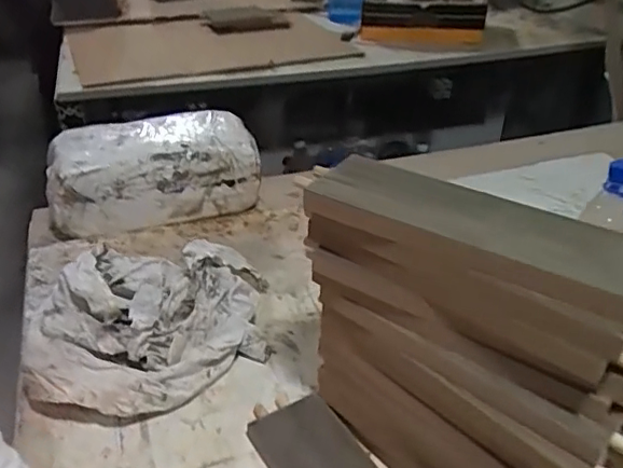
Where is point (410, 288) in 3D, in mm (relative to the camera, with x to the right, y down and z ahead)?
(62, 34, 381)

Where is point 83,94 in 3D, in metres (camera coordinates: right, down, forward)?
(-0.539, -0.330, 1.429)

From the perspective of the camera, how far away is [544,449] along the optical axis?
1.110 feet

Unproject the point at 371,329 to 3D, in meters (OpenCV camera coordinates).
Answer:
(0.042, 0.066, 0.421)

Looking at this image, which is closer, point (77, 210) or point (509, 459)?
point (509, 459)

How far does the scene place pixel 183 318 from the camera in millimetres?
542

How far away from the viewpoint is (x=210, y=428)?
0.50 m

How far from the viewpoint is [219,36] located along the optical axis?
6.585 ft

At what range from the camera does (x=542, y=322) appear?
0.33 meters

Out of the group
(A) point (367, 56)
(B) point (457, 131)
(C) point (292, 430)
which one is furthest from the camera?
(B) point (457, 131)

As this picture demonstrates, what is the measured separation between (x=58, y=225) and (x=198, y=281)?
283mm

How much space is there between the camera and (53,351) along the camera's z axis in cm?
51.6

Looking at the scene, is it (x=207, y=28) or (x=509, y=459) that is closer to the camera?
(x=509, y=459)

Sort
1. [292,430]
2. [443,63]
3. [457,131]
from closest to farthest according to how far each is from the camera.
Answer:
[292,430]
[443,63]
[457,131]

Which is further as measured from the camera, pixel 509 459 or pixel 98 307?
pixel 98 307

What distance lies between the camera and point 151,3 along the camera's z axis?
2.38 metres

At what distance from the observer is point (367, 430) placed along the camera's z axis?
1.565 feet

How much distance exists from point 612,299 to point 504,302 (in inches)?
2.21

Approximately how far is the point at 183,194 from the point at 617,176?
0.50 metres

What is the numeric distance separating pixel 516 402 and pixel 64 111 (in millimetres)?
1306

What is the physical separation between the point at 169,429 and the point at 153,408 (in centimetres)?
2.3

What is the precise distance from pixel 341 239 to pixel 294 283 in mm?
281

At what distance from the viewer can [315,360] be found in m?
0.57
